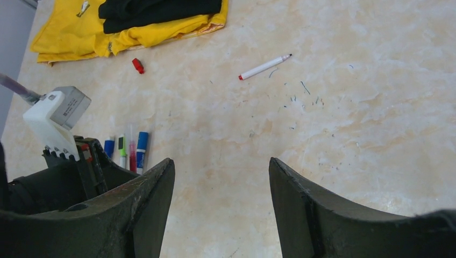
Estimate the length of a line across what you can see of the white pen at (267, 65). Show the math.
Physical size ≈ 8.5 cm
Opposite edges: (239, 78), (291, 54)
Apparent size = √((291 − 239)² + (78 − 54)²) = 57 px
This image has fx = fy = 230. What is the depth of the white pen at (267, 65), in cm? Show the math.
Depth = focal length × physical size ÷ apparent size = 230 × 8.5 ÷ 57 = 34.3 cm
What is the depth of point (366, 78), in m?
0.307
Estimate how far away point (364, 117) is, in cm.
29.6
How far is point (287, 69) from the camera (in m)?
0.350
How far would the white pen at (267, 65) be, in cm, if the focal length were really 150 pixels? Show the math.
Depth = focal length × physical size ÷ apparent size = 150 × 8.5 ÷ 57 = 22.4 cm
